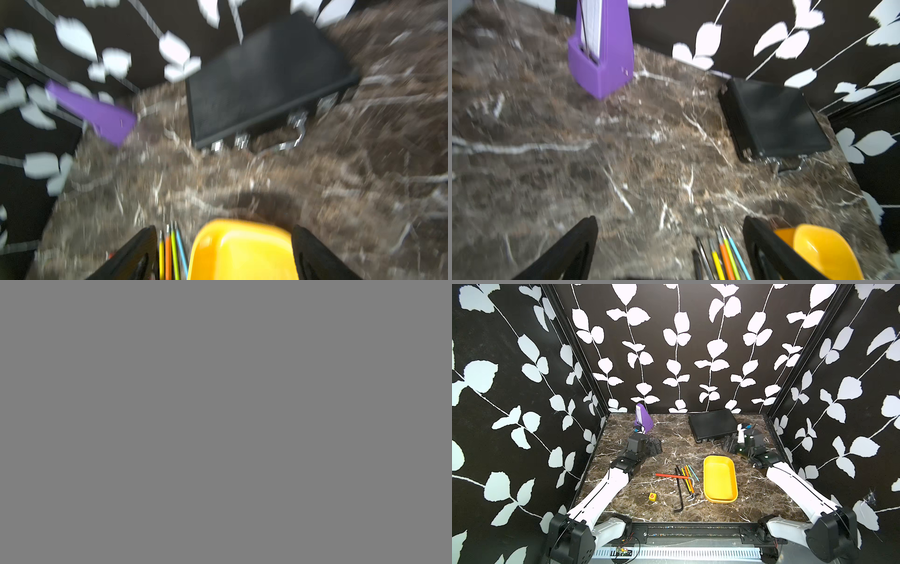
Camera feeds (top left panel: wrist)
| left or right the box at (242, 249) | right |
